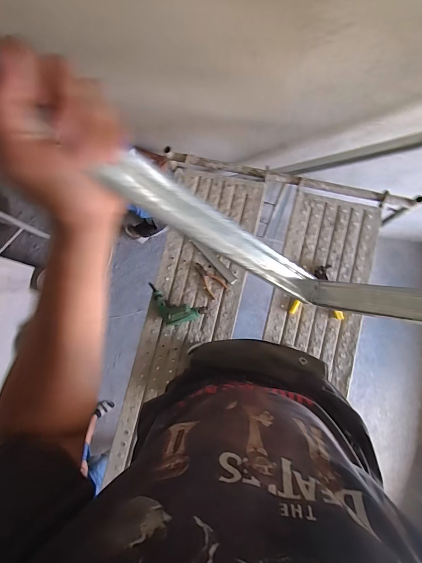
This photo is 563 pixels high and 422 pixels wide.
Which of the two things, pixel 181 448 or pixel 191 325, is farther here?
pixel 191 325

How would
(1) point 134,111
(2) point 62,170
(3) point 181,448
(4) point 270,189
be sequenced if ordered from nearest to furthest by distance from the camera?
(2) point 62,170 < (3) point 181,448 < (1) point 134,111 < (4) point 270,189

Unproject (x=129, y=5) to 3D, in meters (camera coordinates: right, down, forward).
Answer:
(-0.359, -1.214, 1.462)

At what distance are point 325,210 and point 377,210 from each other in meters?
0.249

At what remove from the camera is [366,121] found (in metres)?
1.698

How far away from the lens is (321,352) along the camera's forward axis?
1472 mm

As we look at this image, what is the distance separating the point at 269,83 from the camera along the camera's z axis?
5.275 feet

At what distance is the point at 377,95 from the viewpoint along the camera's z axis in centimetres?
156.2

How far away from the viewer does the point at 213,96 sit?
1701 millimetres

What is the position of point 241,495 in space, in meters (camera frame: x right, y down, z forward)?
(0.025, 0.175, 0.271)

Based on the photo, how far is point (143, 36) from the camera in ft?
5.086

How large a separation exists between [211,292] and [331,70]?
1123mm

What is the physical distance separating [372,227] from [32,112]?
5.352ft

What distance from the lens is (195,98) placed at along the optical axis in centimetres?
171.4

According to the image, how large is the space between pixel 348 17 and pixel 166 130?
97.7 cm

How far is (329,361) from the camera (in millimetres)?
1456

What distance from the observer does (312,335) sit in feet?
4.882

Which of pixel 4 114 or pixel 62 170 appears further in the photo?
pixel 62 170

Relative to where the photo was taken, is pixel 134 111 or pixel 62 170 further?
pixel 134 111

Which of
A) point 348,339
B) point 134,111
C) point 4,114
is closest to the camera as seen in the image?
point 4,114

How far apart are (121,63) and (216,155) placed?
0.649 m

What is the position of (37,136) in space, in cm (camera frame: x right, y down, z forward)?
(-11.1, -9.3, 21.2)

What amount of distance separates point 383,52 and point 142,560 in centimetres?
177.7
